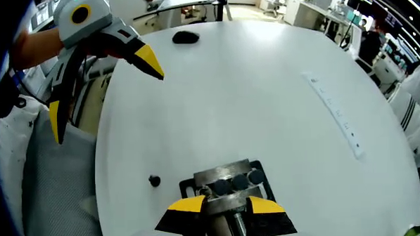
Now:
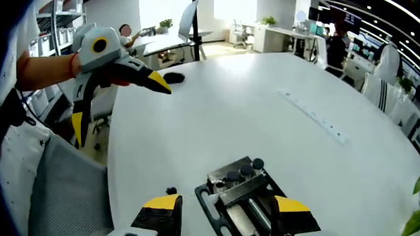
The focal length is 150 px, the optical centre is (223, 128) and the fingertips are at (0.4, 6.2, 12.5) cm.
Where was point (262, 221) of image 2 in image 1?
out of view
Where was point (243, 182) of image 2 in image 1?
[233, 194]
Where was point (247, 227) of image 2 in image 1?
out of view
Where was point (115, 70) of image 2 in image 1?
[102, 41]
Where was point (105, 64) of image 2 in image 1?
[91, 35]
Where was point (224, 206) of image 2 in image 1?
[208, 215]
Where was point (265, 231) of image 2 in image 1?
out of view
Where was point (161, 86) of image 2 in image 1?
[150, 67]
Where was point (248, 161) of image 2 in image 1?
[246, 167]
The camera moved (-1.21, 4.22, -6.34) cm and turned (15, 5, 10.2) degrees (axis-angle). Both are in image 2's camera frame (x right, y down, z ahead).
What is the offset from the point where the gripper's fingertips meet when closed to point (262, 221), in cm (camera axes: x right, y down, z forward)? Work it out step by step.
Same point in image 1: out of view, so can't triangulate
Estimated depth ≈ 17.9 cm
Right of the camera ≈ 5.5 cm
Down from the camera ≈ 13.3 cm
Offset = (right, down, depth) - fingertips = (5.5, 13.3, 17.9) - (0.4, 6.2, 12.5) = (5.1, 7.1, 5.4) cm
Between the fingers? no
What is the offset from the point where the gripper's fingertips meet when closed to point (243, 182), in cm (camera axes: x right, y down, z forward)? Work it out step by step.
Same point in image 1: (233, 194)
Lens distortion: small
Corrected for the turn = (233, 194) rotated by (-15, -5, -10.2) degrees = (238, 245)
Parallax in y = 245 - 182 = 63 px
Pixels from centre = 245 - 128 = 117 px
Depth = (focal length · move down - pixels from centre · move ahead) / parallax = (150 · 4.22 - 117 · (-6.34)) / 63 = (633 - (-741.78)) / 63 = 1374.78 / 63 = 21.8 cm
Right of the camera ≈ 3.1 cm
Down from the camera ≈ 8.3 cm
Offset = (right, down, depth) - fingertips = (3.1, 8.3, 21.8) - (0.4, 6.2, 12.5) = (2.7, 2.1, 9.3) cm
Between the fingers? no
